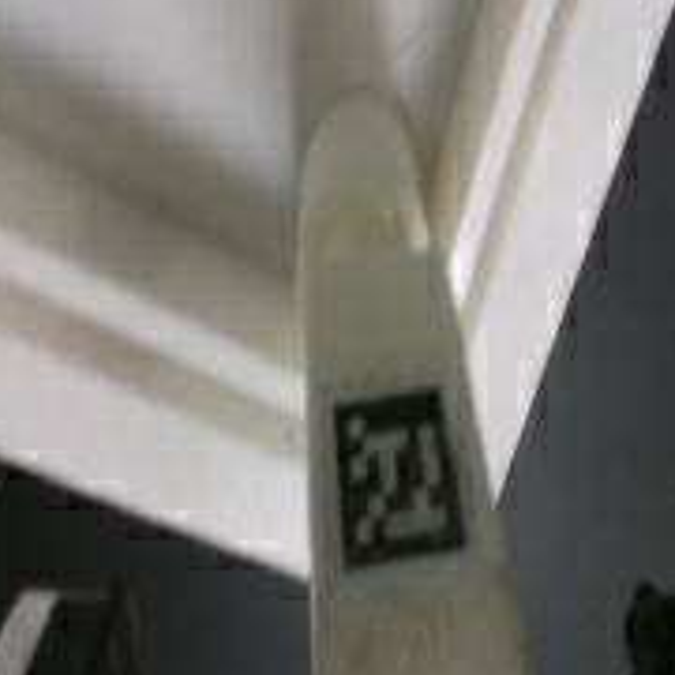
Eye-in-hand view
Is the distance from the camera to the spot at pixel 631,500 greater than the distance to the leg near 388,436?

yes

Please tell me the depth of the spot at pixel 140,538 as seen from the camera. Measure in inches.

7.8 in.

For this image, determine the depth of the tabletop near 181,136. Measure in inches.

I'd say 6.1 in.

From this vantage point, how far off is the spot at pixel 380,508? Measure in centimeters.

9.6 cm.

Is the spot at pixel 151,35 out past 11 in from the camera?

no

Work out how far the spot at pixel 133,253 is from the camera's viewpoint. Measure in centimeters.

14.8 cm.

